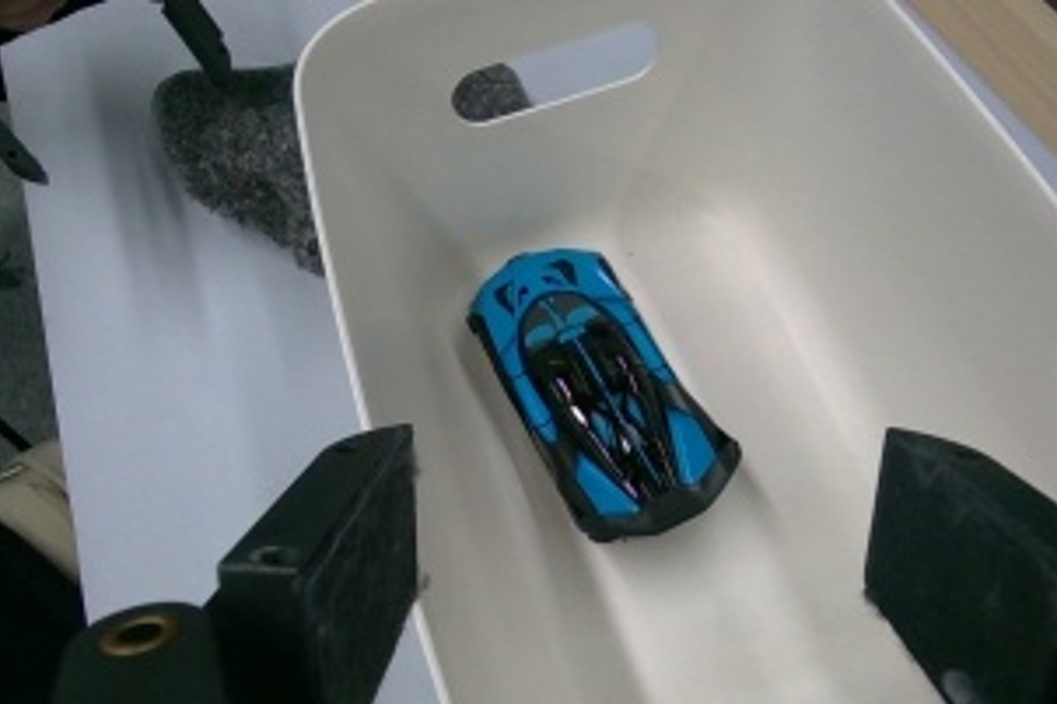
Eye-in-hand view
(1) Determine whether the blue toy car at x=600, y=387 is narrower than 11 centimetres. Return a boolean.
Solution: True
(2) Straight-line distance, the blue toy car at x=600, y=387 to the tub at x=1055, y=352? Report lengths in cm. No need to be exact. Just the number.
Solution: 15
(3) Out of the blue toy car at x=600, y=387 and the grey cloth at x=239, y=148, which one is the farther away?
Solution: grey cloth
